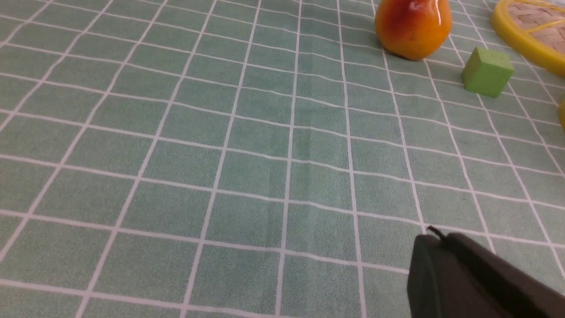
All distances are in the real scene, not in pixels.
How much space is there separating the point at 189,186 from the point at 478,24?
517mm

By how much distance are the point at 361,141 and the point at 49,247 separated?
236 millimetres

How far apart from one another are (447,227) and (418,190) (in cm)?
3.6

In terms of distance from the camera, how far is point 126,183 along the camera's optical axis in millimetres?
259

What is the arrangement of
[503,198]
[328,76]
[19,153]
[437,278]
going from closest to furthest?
1. [437,278]
2. [19,153]
3. [503,198]
4. [328,76]

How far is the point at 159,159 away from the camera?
0.28m

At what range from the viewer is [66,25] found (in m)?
0.38

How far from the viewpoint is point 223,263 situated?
0.23 metres

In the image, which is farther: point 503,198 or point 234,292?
point 503,198

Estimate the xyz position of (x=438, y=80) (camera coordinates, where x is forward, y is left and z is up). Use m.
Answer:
(0.439, -0.168, 0.092)

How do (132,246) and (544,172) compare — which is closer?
(132,246)

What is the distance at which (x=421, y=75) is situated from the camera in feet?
1.45

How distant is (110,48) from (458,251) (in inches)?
13.88

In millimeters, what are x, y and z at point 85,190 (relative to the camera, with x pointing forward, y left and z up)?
(249, 124, -16)

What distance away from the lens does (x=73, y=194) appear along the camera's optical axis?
0.24 m

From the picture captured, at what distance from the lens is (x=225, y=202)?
26.4 cm

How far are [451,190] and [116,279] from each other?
0.25 m

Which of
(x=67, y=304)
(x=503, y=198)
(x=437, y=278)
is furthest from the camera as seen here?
(x=503, y=198)

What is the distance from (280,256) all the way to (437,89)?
0.919 feet

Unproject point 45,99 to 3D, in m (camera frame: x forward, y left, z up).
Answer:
(0.299, 0.179, 0.049)

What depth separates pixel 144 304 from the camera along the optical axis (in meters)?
0.21

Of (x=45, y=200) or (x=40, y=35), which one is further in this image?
(x=40, y=35)

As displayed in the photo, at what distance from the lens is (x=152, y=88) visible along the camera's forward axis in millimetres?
333
